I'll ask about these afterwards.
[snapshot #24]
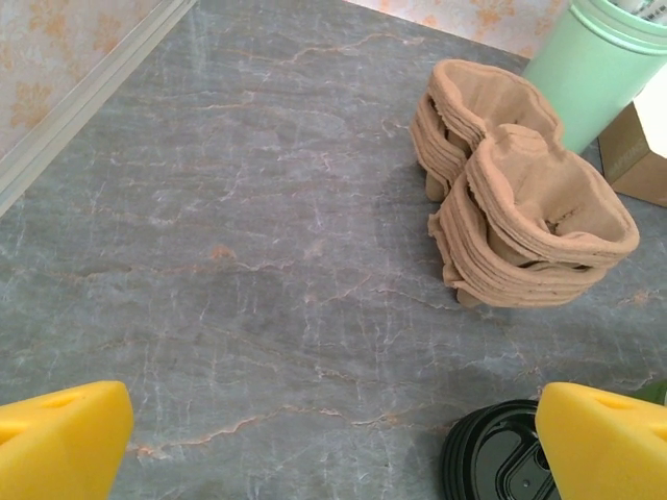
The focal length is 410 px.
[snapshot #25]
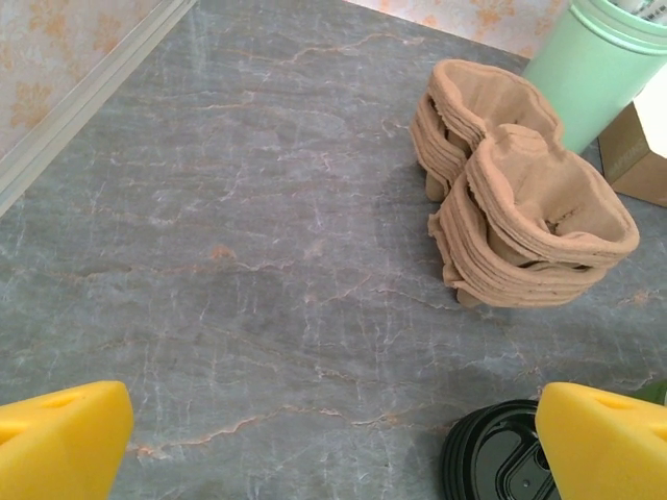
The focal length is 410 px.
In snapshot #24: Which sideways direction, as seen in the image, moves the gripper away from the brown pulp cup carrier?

left

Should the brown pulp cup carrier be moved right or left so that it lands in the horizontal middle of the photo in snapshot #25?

left

